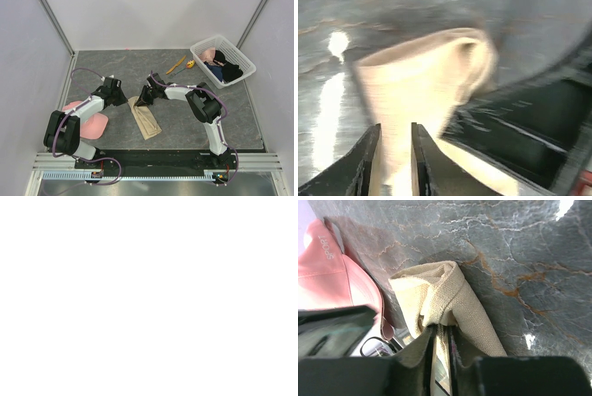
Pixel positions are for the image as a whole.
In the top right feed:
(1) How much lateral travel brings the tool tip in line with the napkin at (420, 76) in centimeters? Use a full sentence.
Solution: The lateral move that lines the hand up with the napkin at (420, 76) is 1.3 cm to the right.
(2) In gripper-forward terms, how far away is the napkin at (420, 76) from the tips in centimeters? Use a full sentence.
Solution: Looking down the gripper's axis, the fingertips are behind the napkin at (420, 76) by 4.4 cm.
